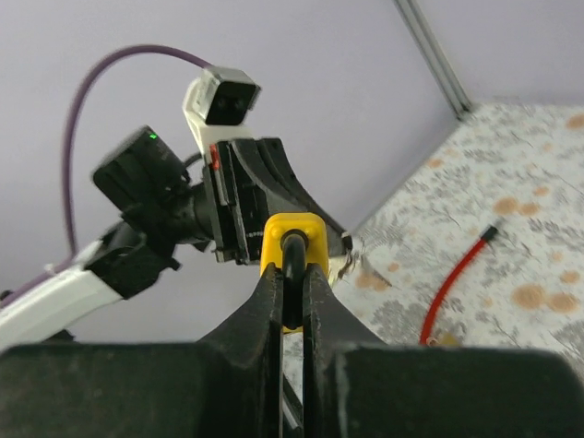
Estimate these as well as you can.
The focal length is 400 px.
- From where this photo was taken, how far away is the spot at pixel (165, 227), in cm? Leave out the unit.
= 37.0
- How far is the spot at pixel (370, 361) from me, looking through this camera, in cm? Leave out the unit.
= 3.3
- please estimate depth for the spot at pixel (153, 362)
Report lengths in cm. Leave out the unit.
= 3.4
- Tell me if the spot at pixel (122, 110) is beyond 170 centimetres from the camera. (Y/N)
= N
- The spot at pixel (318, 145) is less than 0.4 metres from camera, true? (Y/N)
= N
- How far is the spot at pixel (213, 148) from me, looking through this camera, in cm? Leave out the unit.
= 31.3
